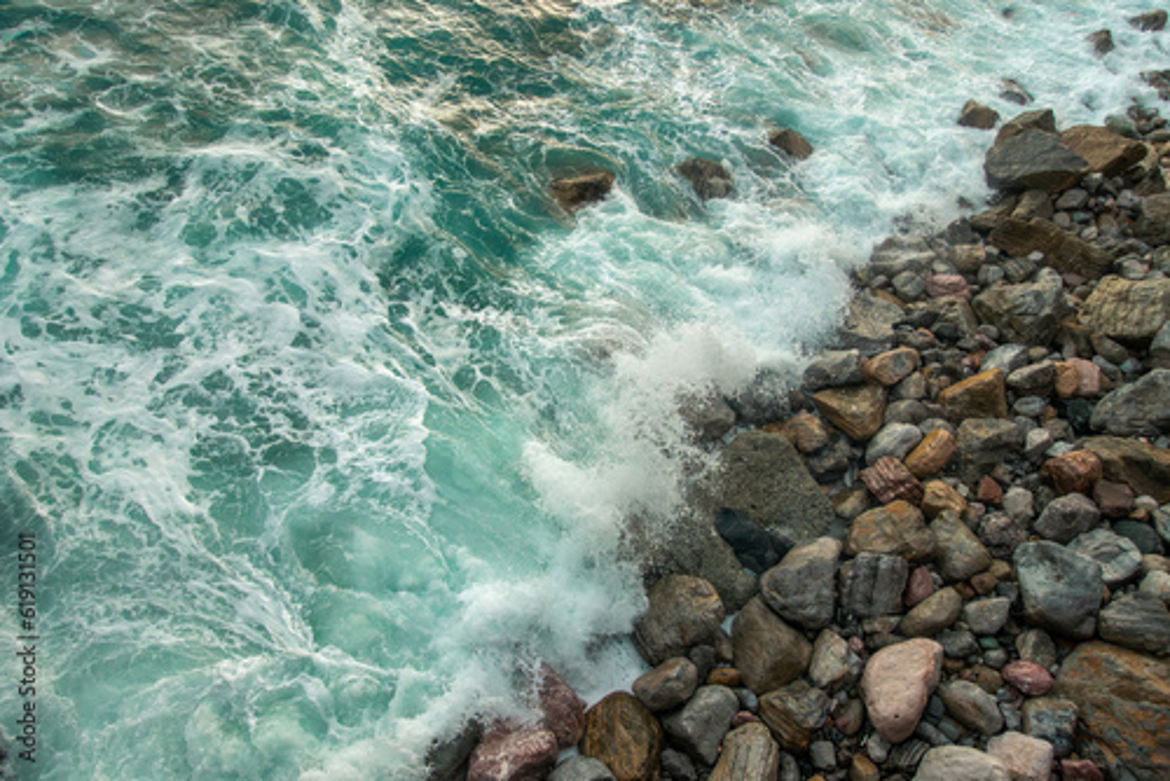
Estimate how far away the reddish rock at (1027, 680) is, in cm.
443.0
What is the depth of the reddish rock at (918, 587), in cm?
505.1
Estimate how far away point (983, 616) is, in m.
4.773
